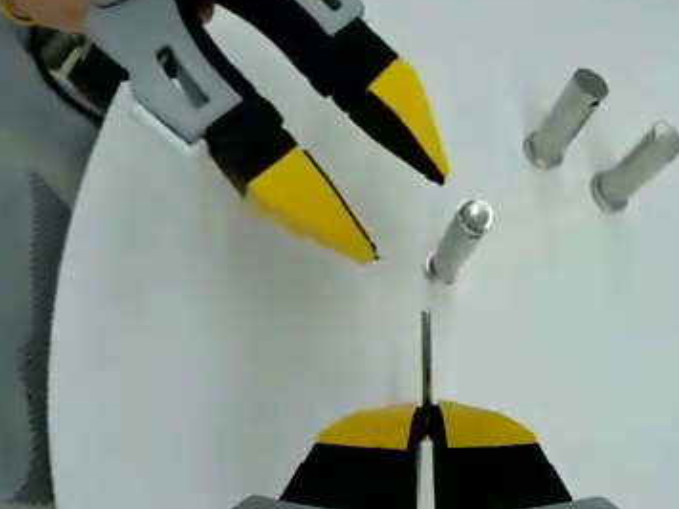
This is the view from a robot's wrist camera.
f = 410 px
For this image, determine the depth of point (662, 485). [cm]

14 cm

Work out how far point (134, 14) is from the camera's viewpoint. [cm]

10 cm

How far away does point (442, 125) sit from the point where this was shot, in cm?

22 cm

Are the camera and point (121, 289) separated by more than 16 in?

no

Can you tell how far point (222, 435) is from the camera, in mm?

173 mm

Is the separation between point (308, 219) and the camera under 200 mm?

yes

